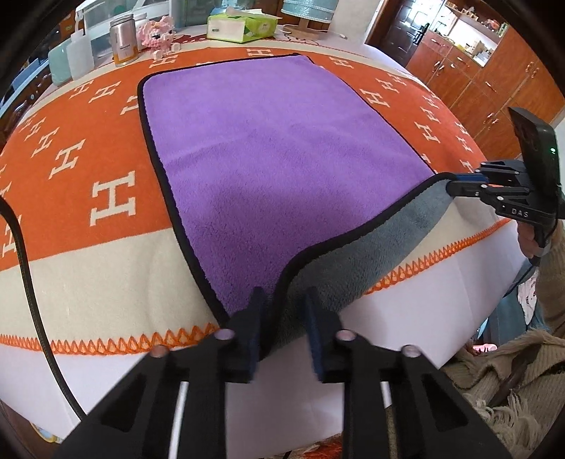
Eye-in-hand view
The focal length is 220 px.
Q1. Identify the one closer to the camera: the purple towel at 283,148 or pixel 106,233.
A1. pixel 106,233

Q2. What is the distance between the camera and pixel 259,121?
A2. about 7.3 in

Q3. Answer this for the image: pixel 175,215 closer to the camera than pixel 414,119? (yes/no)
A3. yes

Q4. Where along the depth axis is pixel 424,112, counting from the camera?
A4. about 12.7 in

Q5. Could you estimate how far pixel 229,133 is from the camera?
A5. about 6.8 in

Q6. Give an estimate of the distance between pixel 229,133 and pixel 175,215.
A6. about 3.5 in

